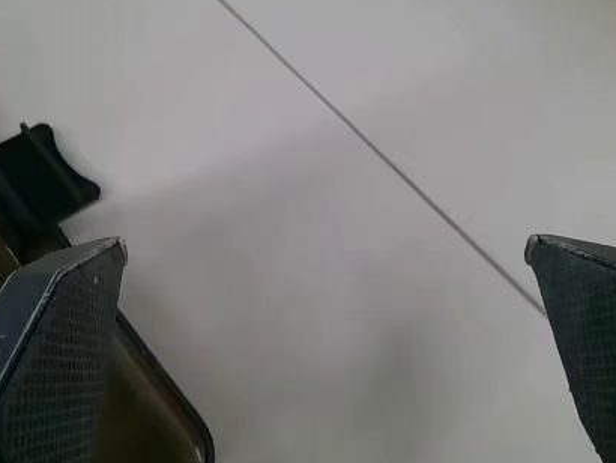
The distance from the camera to the small black latch near x=38, y=178 is seventeen centimetres.
The surface at x=250, y=6 has a depth from the camera of twenty-five centimetres.
From the viewpoint of this photo, the surface at x=343, y=355 is seventeen centimetres away.
Straight-line distance, the surface at x=95, y=406 to the small black latch near x=38, y=178: eleven centimetres.
Of the surface at x=178, y=227 and the surface at x=95, y=406, the one with the larger depth is the surface at x=178, y=227.
From the surface at x=343, y=355 to the surface at x=436, y=275 it is five centimetres.
When the surface at x=436, y=275 and the surface at x=325, y=370 are compared by camera distance, the farther is the surface at x=436, y=275.
The surface at x=430, y=364 appears at a camera distance of seventeen centimetres.
